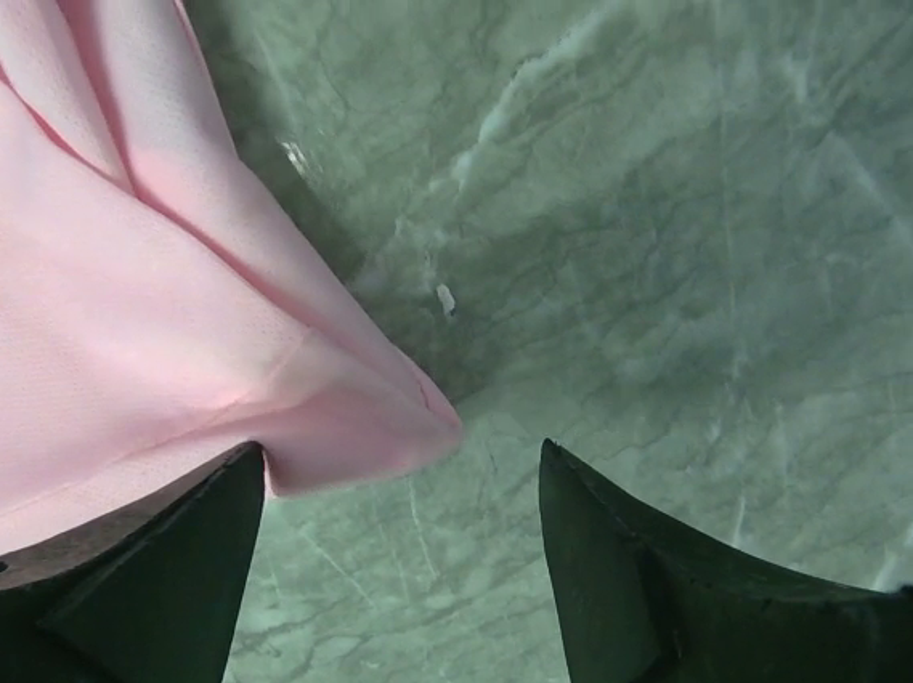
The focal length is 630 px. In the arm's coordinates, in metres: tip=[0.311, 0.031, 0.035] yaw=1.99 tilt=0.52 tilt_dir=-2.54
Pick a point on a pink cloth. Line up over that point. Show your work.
Pink cloth: at (116, 313)
Where the gripper would land: (401, 447)
Error right in the picture ≈ -0.070 m
Error up in the picture ≈ 0.031 m
Picture right, in the arm's axes = (cos(yaw), sin(yaw)) = (cos(1.99), sin(1.99)) = (-0.407, 0.913)
Picture up, in the arm's axes = (-sin(yaw), cos(yaw)) = (-0.913, -0.407)
Move = error right · picture right + error up · picture up = -0.070 · (-0.407, 0.913) + 0.031 · (-0.913, -0.407) = (0.000, -0.077) m
Goal = tip + move = (0.311, 0.031) + (0.000, -0.077) = (0.311, -0.046) m
Distance to move = √(0.000² + (-0.077)²) = 0.077 m
Lined up before moving (within 0.02 m)? 0.077 ≥ 0.02, so no
